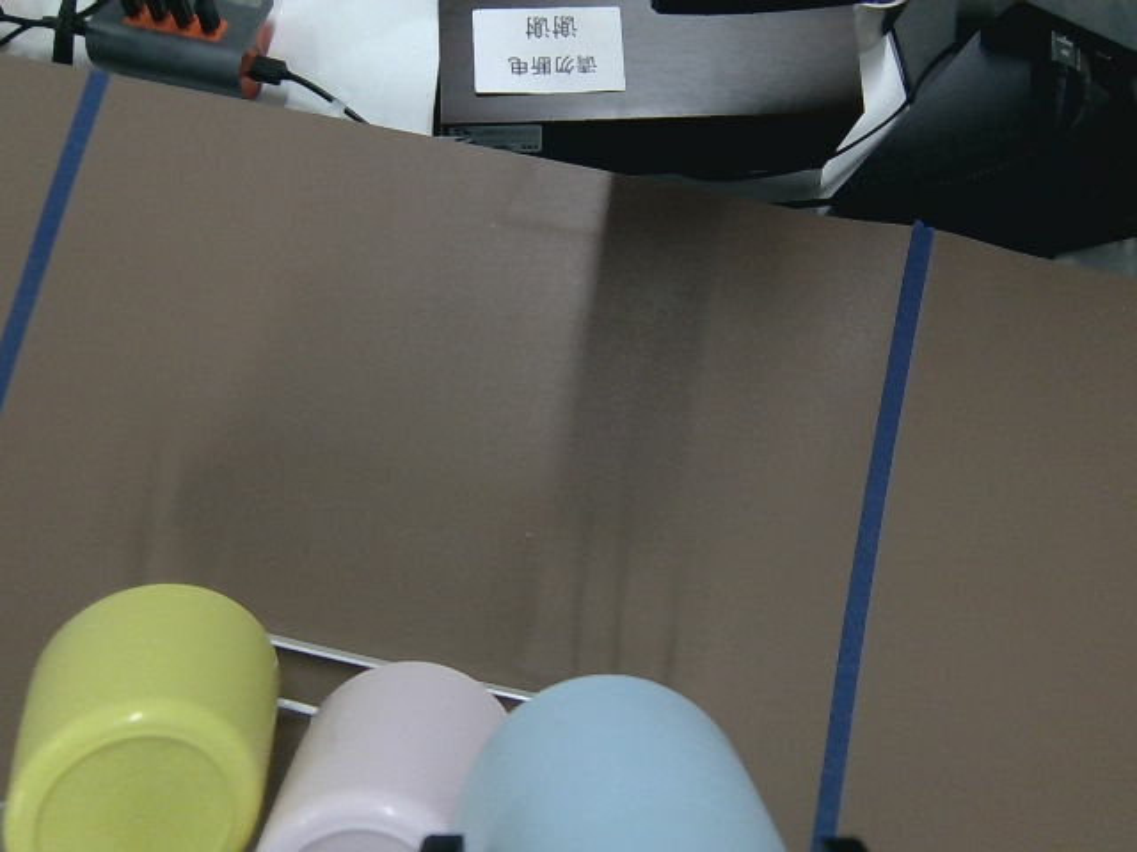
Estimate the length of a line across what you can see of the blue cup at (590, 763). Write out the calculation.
Actual size ≈ 5.5 cm
Edges: (475, 763), (741, 763)
Size in the image = 741 - 475 = 266 px
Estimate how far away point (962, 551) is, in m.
0.37
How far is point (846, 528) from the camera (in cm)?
37.3
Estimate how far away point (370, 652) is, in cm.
35.7
